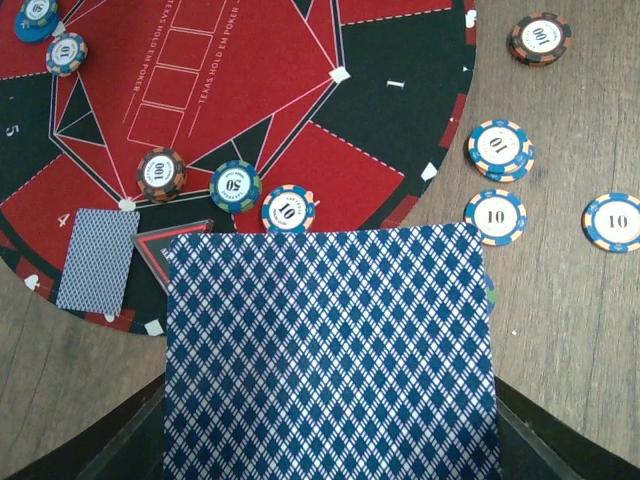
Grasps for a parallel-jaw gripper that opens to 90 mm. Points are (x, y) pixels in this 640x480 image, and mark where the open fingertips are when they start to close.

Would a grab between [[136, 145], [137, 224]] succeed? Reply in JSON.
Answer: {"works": false, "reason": "slips"}

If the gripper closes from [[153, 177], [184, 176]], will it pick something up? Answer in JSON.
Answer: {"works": false, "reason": "too_narrow"}

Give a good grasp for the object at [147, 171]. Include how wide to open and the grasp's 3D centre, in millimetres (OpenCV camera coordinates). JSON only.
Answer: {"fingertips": [[146, 213], [188, 145]], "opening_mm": 66, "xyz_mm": [-128, -52, 320]}

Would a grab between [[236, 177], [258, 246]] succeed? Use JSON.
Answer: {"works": false, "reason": "finger_hits_object"}

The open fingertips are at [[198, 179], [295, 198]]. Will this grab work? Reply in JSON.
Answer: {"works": false, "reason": "blocked"}

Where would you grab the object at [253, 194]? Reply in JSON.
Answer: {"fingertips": [[214, 212], [262, 164]]}

